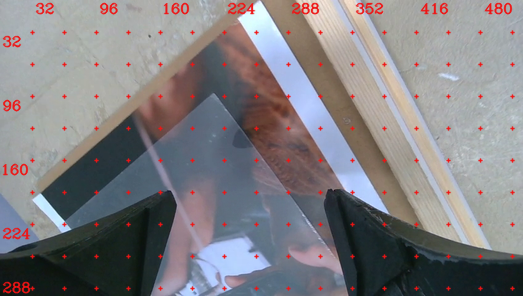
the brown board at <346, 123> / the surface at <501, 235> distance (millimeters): 113
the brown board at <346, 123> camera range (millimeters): 155
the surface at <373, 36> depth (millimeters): 137
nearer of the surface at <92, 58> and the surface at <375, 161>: surface at <375, 161>
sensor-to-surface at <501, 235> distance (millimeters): 154
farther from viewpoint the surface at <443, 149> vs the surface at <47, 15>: surface at <47, 15>
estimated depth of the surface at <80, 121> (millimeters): 221
